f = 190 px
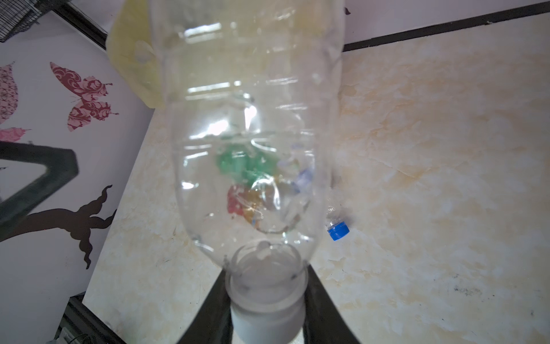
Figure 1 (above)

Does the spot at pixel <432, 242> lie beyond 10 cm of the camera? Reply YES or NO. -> YES
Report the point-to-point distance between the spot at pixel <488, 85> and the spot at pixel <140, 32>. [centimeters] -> 54.0 cm
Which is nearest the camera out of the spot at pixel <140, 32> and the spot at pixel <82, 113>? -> The spot at pixel <140, 32>
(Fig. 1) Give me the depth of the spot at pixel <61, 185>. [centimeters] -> 11.7 cm
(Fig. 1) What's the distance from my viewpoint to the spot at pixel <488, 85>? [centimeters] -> 30.8 cm
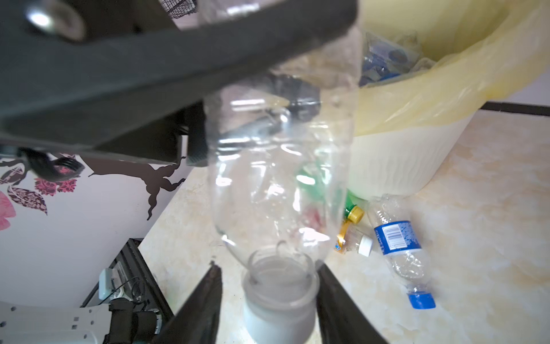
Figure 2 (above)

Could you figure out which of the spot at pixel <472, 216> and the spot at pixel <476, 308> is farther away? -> The spot at pixel <472, 216>
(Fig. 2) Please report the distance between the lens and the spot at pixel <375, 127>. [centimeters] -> 18.5 cm
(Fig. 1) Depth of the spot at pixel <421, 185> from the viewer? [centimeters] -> 30.5 cm
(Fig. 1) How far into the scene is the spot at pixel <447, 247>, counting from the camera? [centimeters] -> 27.0 cm
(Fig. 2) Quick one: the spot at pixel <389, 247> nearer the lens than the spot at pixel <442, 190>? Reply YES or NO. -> YES
